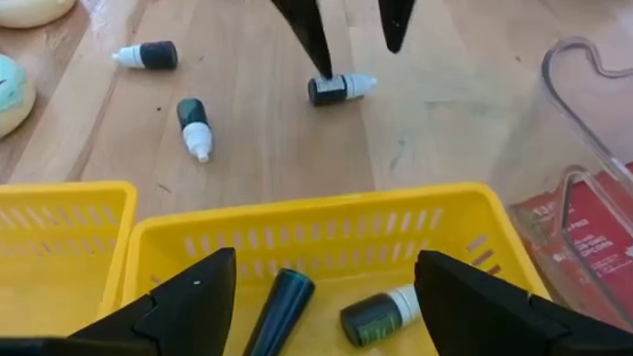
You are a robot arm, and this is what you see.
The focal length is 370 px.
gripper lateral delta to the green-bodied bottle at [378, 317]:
29 millimeters right.
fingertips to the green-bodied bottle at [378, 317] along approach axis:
39 millimeters.
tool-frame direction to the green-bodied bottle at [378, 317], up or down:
Down.
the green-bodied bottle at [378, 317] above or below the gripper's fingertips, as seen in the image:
Below.
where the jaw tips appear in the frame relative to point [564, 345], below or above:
Above.
